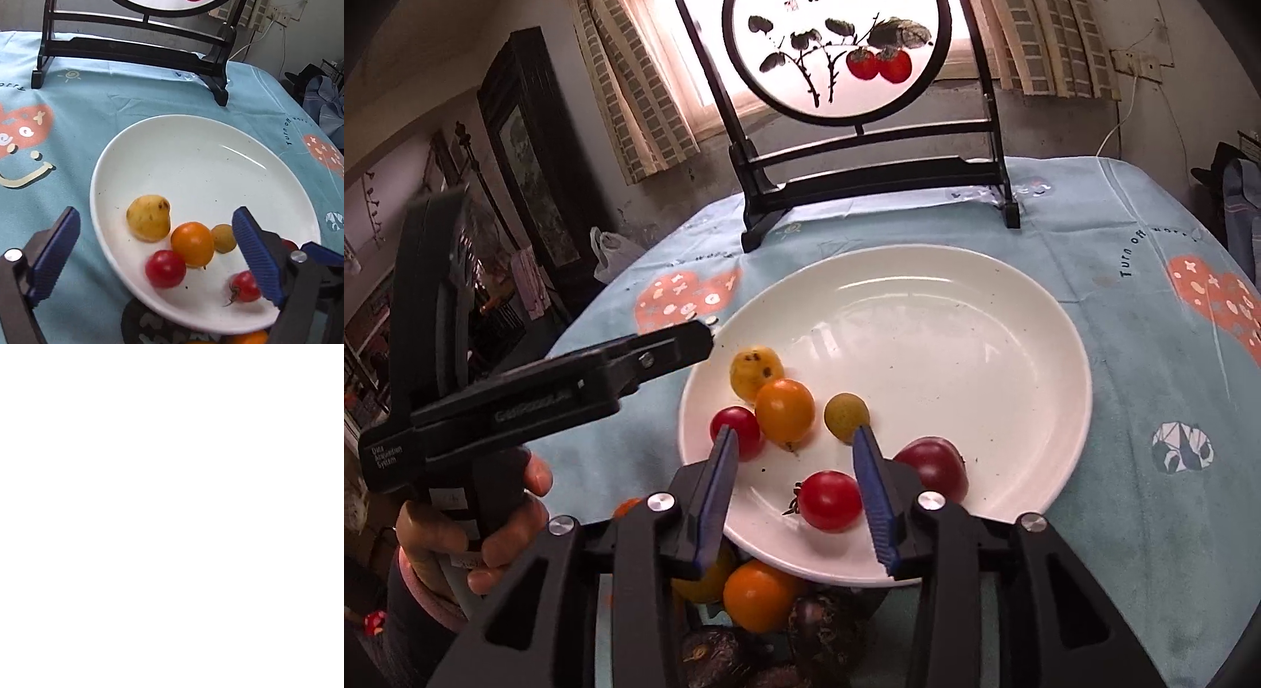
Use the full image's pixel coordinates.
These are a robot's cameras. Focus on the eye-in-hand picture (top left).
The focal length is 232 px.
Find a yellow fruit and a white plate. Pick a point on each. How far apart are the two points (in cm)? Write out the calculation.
Yellow fruit: pixel (148, 218), depth ~ 17.8 cm
White plate: pixel (204, 149), depth ~ 30.0 cm
Difference across the image ~ 8.8 cm
Depth difference = 30.0 - 17.8 = 12.2 cm
Total distance = sqrt(difference across the image**2 + depth difference**2) = sqrt(8.8**2 + 12.2**2) = 15.0 cm
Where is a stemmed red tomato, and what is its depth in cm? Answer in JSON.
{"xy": [245, 287], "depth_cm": 15.3}
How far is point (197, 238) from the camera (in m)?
0.169
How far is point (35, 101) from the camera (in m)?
0.287
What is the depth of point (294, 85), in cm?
111.9
